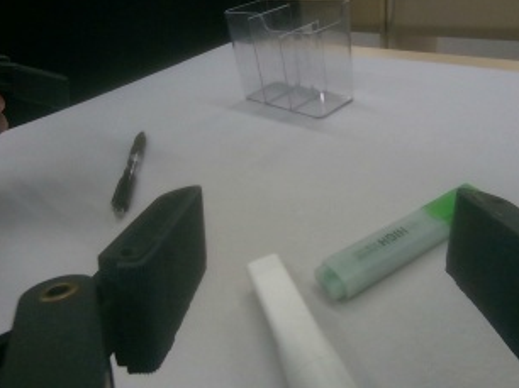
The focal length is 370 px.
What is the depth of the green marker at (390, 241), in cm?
20.8
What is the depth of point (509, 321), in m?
0.07
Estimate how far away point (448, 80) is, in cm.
41.5
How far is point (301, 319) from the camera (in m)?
0.17
